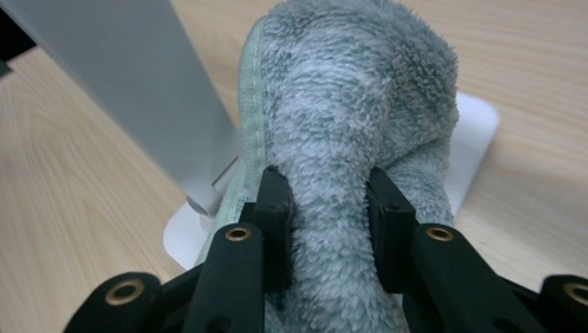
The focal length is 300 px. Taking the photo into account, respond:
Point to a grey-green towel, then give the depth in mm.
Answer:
(354,125), 87 mm

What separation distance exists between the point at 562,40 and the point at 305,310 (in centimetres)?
26.3

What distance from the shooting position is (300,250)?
77mm

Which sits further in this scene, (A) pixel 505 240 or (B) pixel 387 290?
(A) pixel 505 240

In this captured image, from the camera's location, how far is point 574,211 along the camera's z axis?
143 mm

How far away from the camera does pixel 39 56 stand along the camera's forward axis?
36.6cm

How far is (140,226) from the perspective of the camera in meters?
0.187

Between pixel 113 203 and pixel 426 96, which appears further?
pixel 113 203

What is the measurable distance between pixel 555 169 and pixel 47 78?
452 millimetres

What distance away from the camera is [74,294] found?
6.62 inches

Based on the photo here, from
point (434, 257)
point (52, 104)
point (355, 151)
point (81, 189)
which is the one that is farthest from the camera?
point (52, 104)

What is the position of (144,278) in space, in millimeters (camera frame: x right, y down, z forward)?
(-29, 22, 59)

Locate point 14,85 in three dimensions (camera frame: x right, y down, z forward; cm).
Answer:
(-31.1, -9.0, 33.4)

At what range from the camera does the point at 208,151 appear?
0.146 m

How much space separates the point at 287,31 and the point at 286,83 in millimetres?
18

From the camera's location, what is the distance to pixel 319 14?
0.317 ft

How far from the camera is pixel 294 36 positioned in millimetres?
99

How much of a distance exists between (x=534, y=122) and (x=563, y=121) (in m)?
0.014
